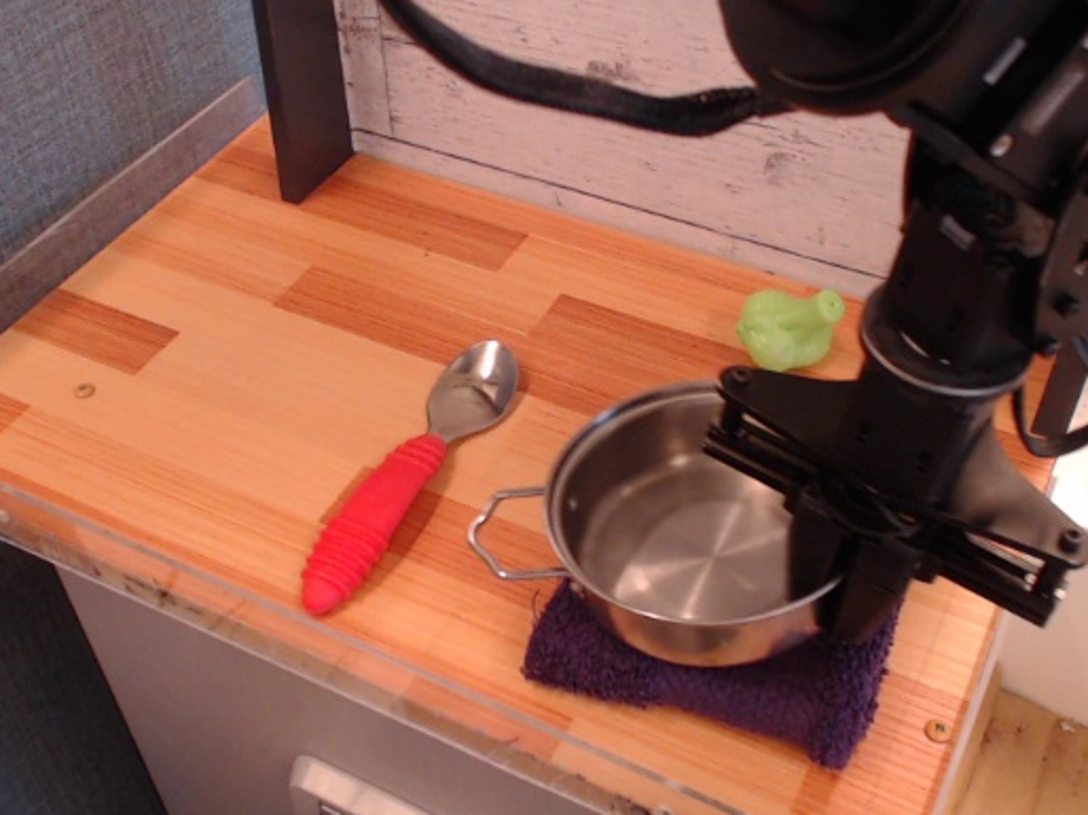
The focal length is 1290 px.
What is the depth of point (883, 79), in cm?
18.9
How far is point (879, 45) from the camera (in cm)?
18.3
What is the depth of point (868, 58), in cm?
18.4
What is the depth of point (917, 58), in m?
0.184
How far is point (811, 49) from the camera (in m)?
0.190
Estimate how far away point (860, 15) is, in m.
0.177
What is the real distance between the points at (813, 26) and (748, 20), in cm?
1.4
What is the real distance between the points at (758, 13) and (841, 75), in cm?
1.8
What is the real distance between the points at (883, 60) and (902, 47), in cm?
0.4
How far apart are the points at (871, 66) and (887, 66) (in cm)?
0.2
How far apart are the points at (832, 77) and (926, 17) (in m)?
0.016
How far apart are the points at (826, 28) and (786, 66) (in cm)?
1.5
